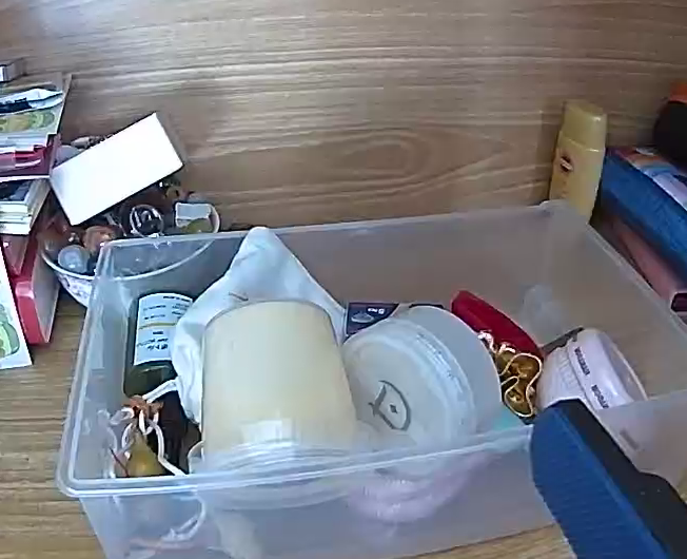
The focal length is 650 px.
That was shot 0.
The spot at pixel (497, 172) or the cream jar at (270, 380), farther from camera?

the spot at pixel (497, 172)

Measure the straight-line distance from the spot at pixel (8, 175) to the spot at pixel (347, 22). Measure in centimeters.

23.2 cm

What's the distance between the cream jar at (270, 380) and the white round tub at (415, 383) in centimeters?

5.4 cm

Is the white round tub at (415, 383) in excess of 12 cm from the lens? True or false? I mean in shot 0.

true

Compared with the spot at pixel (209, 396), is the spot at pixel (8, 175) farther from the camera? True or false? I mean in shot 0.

true

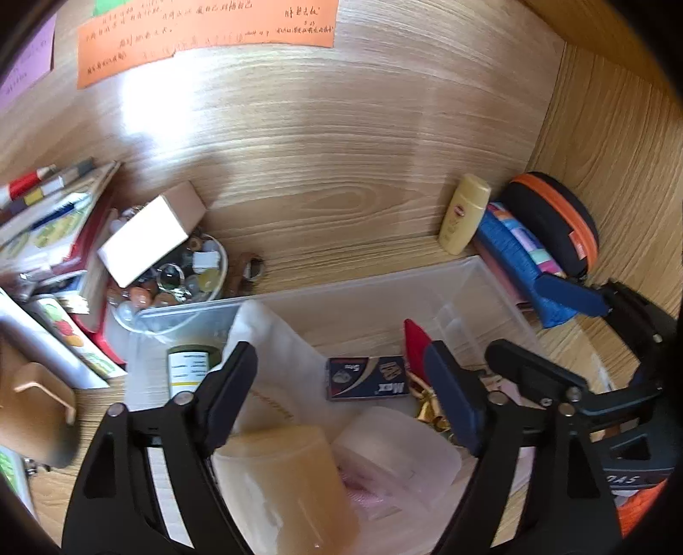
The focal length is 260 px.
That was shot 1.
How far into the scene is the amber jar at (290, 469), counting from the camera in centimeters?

7.7 cm

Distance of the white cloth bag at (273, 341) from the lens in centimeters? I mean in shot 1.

13.9 cm

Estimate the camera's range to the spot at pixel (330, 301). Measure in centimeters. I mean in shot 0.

32.4 cm

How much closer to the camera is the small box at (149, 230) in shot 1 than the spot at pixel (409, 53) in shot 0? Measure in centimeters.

28.5 cm

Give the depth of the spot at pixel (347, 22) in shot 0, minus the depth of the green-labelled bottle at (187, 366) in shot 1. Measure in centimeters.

26.2 cm

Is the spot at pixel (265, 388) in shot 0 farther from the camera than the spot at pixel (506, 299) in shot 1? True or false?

true

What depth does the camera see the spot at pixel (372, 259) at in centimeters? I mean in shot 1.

29.7 cm

